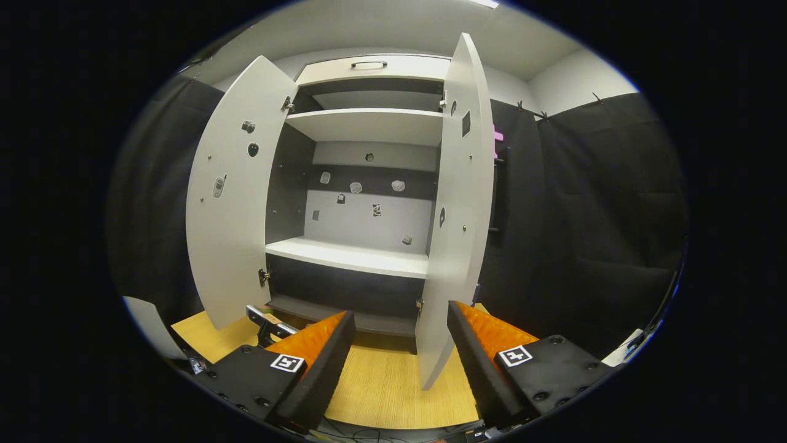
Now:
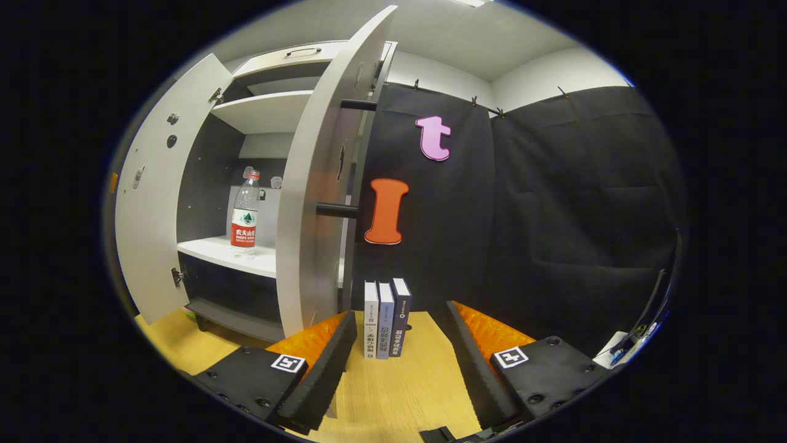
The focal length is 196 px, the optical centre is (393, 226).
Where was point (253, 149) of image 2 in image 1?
[326, 156]
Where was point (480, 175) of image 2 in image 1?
[532, 178]
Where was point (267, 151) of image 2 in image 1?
[341, 158]
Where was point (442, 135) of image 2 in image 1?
[496, 141]
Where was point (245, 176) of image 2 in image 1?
[322, 181]
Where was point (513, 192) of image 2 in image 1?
[560, 194]
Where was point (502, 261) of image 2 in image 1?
[550, 258]
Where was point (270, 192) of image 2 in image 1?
[350, 196]
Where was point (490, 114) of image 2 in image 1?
[536, 118]
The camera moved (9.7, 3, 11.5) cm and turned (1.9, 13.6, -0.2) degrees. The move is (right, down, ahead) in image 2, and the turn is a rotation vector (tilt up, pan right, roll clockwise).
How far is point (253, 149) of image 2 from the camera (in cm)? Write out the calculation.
Match in image 1: (326, 156)
Lens distortion: too large to triangulate
Depth ≈ 57.5 cm
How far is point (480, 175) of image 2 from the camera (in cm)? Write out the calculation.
Match in image 1: (532, 178)
Lens distortion: too large to triangulate
Depth ≈ 89.6 cm
